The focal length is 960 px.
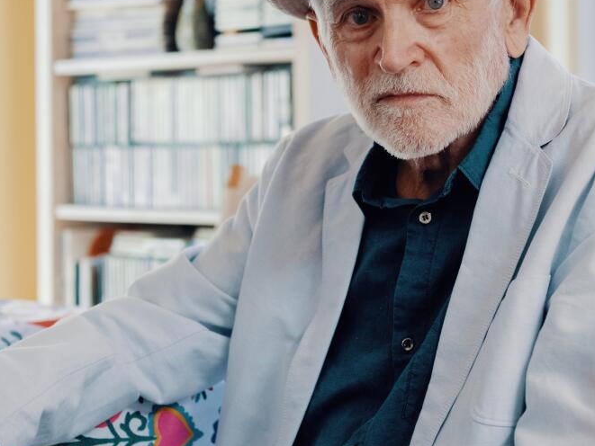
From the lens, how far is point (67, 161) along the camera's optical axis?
2820 mm

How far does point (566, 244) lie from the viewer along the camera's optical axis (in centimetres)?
96

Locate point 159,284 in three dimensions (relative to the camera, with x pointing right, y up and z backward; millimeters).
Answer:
(-176, -78, -1254)

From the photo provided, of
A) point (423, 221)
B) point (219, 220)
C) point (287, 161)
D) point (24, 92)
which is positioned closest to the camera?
point (423, 221)

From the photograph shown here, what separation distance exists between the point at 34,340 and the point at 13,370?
0.09 m

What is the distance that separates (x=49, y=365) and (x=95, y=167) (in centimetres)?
175

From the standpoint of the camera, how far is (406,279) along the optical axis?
1091 millimetres

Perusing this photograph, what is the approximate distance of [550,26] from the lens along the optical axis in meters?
2.06

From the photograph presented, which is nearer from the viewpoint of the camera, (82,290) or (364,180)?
(364,180)

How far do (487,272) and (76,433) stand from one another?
0.47m

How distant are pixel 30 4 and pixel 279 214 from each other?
212 centimetres

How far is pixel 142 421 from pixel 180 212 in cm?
144

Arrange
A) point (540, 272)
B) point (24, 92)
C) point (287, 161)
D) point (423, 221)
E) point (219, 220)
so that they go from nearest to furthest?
point (540, 272), point (423, 221), point (287, 161), point (219, 220), point (24, 92)

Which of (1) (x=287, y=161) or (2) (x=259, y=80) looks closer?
(1) (x=287, y=161)

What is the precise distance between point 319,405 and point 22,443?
1.12 ft

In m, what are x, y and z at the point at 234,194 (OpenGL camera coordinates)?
(-0.13, 0.06, -2.07)

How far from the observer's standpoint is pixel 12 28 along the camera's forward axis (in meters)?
3.06

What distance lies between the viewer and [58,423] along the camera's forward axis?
40.7 inches

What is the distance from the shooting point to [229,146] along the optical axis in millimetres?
2522

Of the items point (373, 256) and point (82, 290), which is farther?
point (82, 290)

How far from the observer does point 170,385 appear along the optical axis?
1.18 meters

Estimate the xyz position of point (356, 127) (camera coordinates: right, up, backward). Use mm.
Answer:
(81, 133, -1332)

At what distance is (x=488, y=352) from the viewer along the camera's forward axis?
0.94 m
